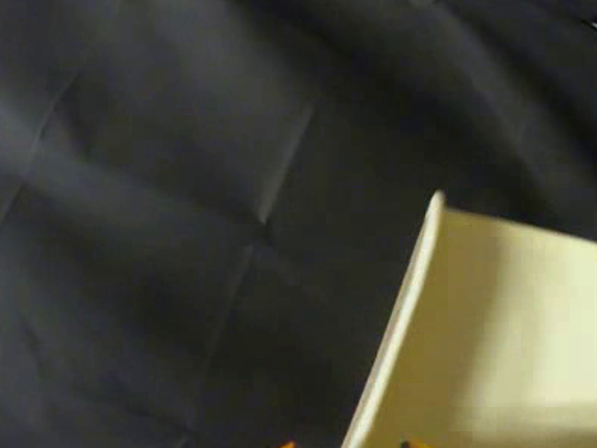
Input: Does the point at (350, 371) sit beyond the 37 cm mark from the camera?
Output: Yes
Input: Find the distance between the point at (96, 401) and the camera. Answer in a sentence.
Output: The camera is 64 cm from the point at (96, 401).
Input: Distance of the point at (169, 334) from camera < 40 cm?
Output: No
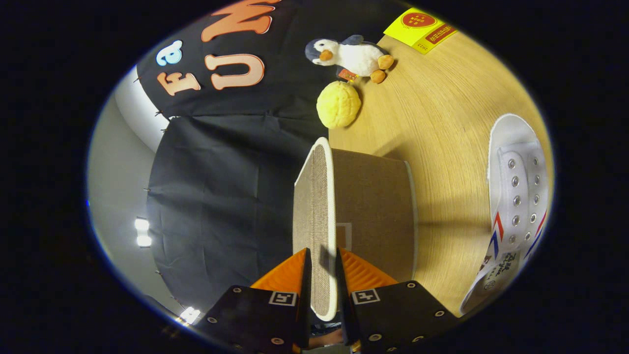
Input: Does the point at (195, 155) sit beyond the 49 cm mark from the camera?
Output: Yes
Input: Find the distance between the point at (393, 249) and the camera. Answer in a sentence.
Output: The camera is 20 cm from the point at (393, 249).
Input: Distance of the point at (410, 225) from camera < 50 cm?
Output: Yes
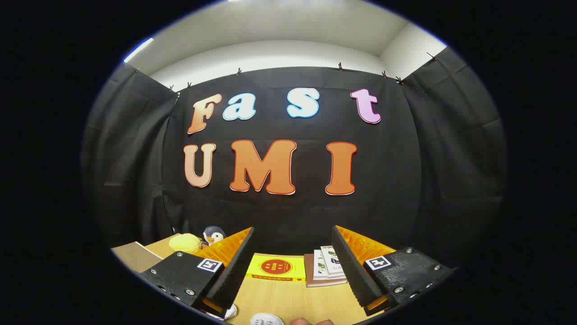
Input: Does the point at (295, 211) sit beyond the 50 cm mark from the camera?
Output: Yes
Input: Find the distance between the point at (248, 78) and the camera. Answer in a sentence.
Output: The camera is 80 cm from the point at (248, 78).
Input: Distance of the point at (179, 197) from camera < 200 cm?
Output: Yes
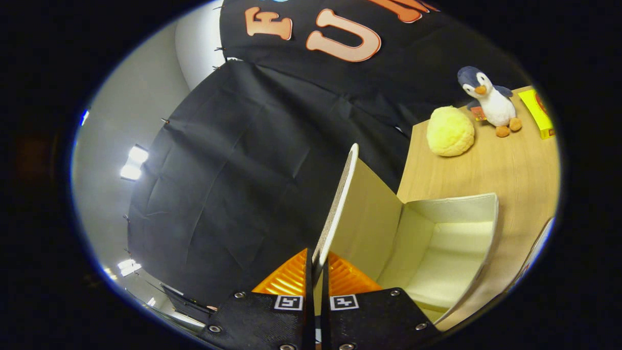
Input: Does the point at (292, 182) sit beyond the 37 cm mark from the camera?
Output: Yes
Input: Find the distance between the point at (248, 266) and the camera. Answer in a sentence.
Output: The camera is 75 cm from the point at (248, 266).
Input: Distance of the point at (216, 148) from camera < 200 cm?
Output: Yes
